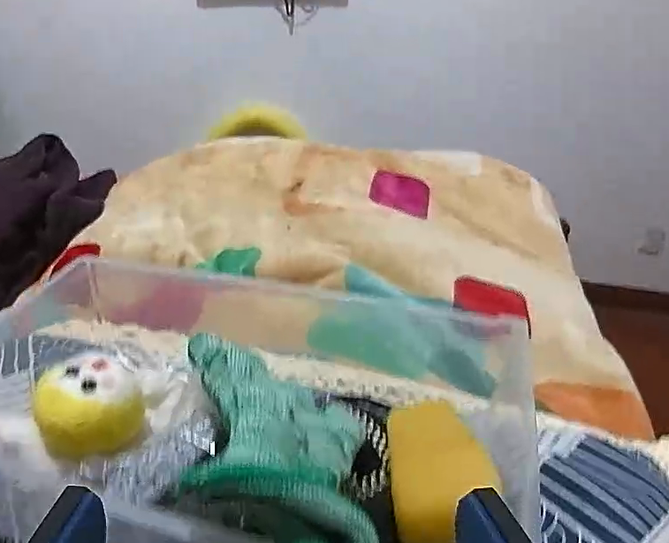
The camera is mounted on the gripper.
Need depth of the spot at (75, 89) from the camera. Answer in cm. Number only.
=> 147.7
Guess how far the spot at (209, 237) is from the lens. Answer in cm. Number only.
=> 68.3
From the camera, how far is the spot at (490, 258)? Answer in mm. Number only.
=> 660
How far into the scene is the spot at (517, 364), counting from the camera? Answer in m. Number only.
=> 0.231
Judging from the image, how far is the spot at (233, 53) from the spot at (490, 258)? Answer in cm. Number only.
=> 108.0
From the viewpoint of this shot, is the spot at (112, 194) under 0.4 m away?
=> no
